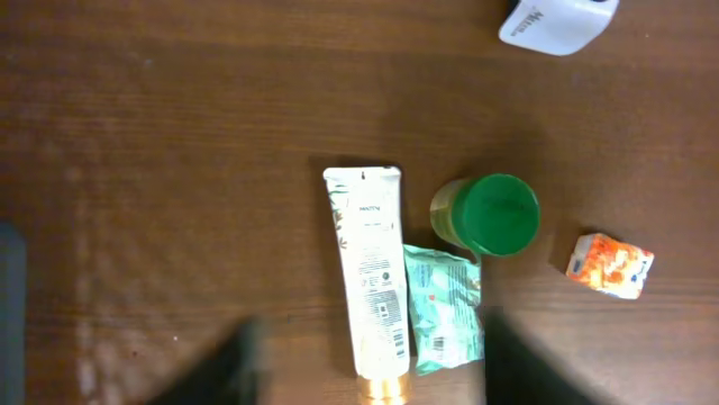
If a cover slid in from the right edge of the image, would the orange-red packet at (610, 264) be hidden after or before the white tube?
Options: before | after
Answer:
before
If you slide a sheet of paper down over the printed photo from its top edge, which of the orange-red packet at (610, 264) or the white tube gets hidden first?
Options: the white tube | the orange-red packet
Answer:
the white tube
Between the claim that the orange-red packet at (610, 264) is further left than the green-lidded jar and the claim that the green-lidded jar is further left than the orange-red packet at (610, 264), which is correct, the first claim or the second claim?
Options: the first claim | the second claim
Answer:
the second claim
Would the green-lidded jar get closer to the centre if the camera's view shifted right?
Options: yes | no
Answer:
yes
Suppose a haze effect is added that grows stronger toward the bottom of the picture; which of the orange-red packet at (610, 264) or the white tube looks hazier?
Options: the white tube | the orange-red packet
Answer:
the orange-red packet
